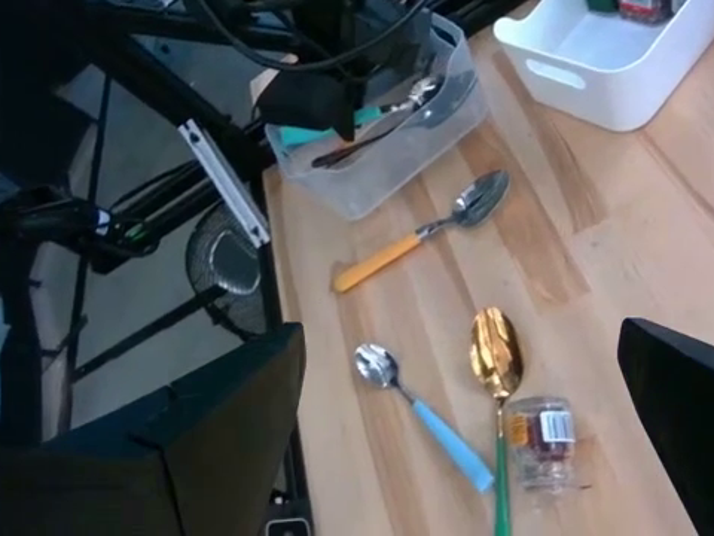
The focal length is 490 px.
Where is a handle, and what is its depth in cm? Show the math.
Position in the image: (464, 456)
Endpoints: (419, 401), (489, 486)
Size in the image = √((489 − 419)² + (486 − 401)²) = 110 px
True size ≈ 8.3 cm
Depth = focal length × true size ÷ size in the image = 490 × 8.3 ÷ 110 = 37.0 cm
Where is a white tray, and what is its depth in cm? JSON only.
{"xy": [570, 67], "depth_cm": 36.1}
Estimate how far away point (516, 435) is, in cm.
30.6
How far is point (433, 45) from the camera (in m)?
0.42
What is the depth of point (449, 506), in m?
0.34
